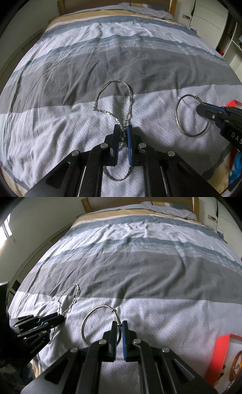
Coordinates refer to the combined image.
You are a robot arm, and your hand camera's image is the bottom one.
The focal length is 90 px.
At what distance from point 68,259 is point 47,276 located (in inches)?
4.37

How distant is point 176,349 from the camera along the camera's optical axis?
0.104 meters

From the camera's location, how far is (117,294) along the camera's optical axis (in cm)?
17.3

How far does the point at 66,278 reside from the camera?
0.791ft

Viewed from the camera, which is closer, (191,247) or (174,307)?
(174,307)

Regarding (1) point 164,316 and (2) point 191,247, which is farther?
(2) point 191,247

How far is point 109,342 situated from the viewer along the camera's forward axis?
7.6cm

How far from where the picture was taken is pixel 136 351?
0.215 ft

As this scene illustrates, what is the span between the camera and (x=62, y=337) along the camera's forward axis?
0.483 ft

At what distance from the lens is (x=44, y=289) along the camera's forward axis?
24.3 centimetres

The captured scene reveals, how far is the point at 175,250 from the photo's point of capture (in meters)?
0.220

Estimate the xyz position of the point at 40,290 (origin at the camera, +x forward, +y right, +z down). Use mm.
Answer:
(246, -285, -30)

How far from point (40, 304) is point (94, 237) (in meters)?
0.391

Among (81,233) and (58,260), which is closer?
(58,260)

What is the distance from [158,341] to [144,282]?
0.358 feet

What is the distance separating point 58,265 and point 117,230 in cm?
33.2

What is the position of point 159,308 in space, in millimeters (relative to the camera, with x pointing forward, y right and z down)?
(142, 65, 15)
